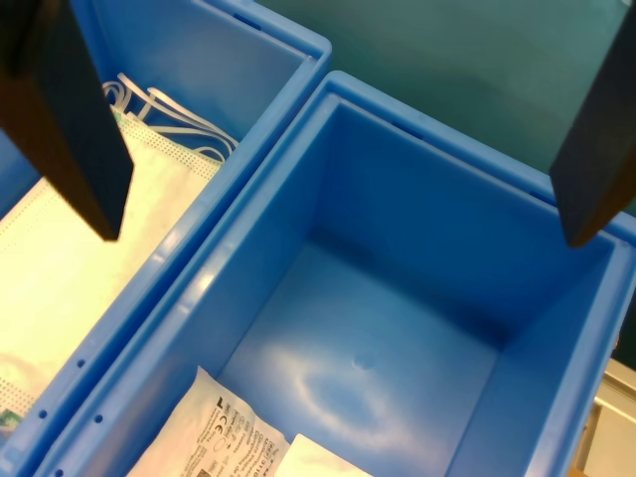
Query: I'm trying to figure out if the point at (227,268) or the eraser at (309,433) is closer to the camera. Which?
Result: Not in the image
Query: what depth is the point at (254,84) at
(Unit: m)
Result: Approx. 0.315 meters
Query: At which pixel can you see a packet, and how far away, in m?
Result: (224,432), 0.281 meters
